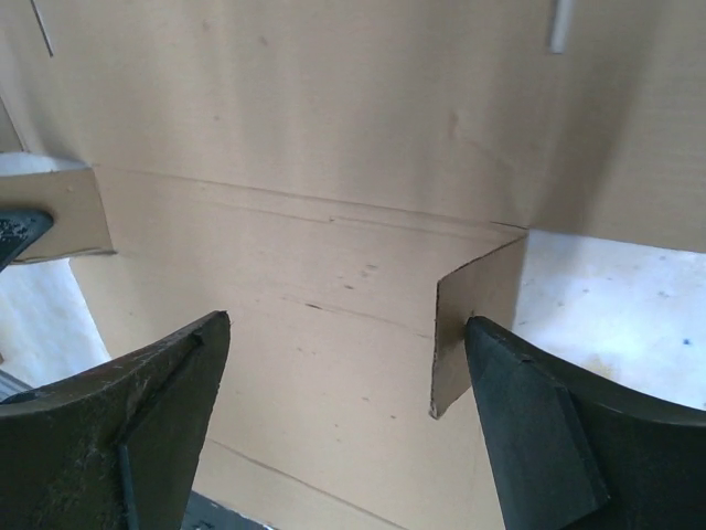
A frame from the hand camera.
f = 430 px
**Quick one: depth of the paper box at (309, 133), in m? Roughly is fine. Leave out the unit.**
0.19

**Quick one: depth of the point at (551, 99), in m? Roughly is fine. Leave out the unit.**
0.14

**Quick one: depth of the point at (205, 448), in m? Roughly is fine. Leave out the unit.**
0.38

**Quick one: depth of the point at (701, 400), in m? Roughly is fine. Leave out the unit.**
0.16

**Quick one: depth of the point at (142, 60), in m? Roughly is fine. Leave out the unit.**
0.21

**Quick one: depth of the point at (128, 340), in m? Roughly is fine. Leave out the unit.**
0.35

